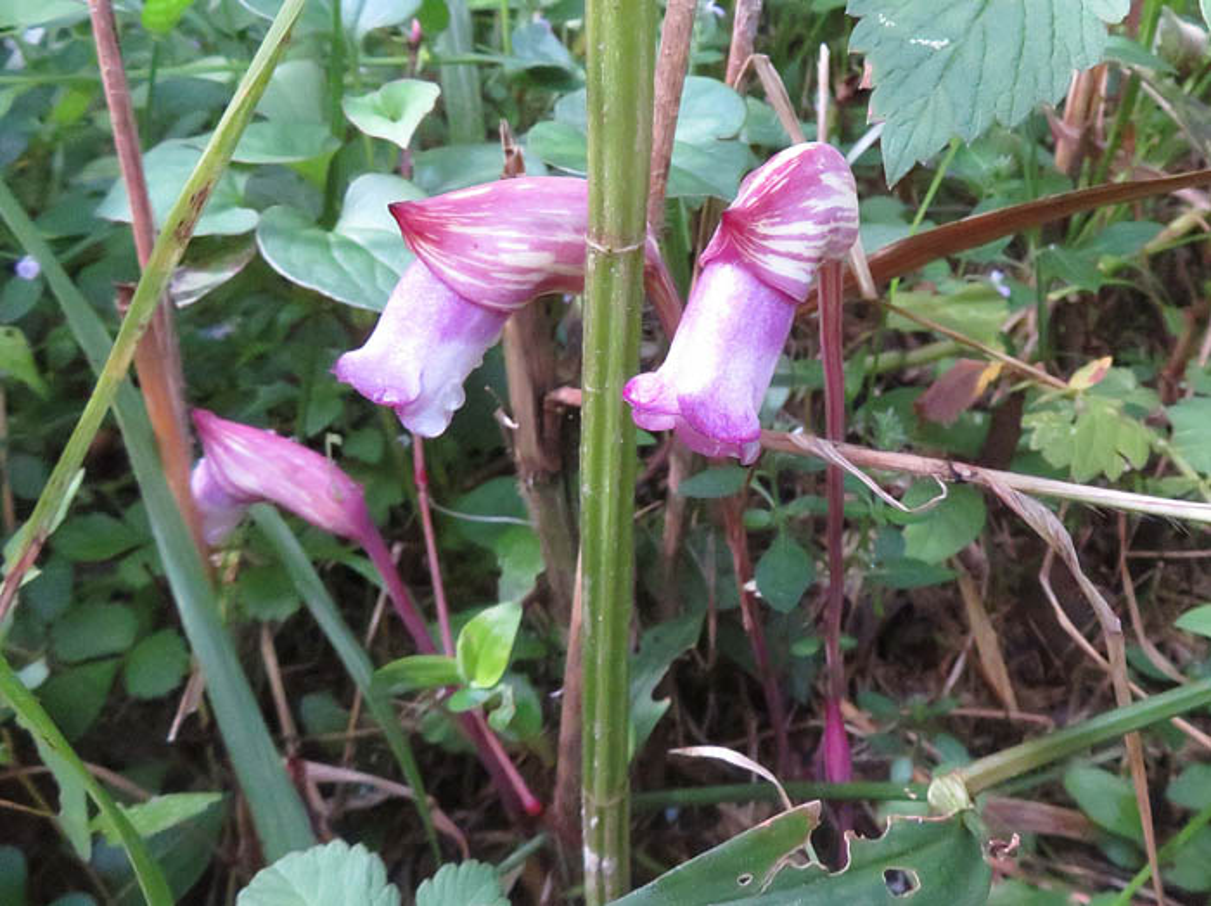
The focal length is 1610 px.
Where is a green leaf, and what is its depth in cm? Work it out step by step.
Location: (812, 882)
Opposite edges: (615, 903), (981, 858)
Size in the image = √((981 − 615)² + (903 − 858)²) = 369 px
Real size ≈ 4.7 cm
Distance = focal length × real size ÷ size in the image = 1610 × 4.7 ÷ 369 = 20.5 cm
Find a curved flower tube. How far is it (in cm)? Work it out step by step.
Location: (476, 287)
Opposite edges: (358, 391), (587, 191)
Size in the image = √((587 − 358)² + (391 − 191)²) = 304 px
Real size ≈ 3.5 cm
Distance = focal length × real size ÷ size in the image = 1610 × 3.5 ÷ 304 = 18.5 cm
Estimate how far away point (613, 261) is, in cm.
17.7
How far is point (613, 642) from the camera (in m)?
0.197
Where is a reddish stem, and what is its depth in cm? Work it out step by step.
Location: (834, 521)
Opposite edges: (834, 261), (834, 780)
Size in the image = 780 − 261 = 519 px
Real size ≈ 7.3 cm
Distance = focal length × real size ÷ size in the image = 1610 × 7.3 ÷ 519 = 22.6 cm
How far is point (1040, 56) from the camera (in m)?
0.194
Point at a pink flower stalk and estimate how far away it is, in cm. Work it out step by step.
Location: (329, 510)
Opposite edges: (205, 410), (540, 811)
Size in the image = √((540 − 205)² + (811 − 410)²) = 523 px
Real size ≈ 7.5 cm
Distance = focal length × real size ÷ size in the image = 1610 × 7.5 ÷ 523 = 23.1 cm
